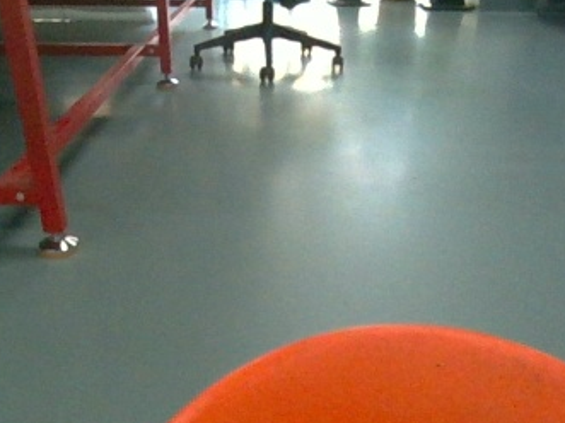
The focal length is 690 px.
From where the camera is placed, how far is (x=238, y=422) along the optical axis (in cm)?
9.7

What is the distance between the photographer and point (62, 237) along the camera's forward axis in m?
1.436

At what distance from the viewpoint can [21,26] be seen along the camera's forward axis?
1.244 metres

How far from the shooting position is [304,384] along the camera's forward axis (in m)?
0.102
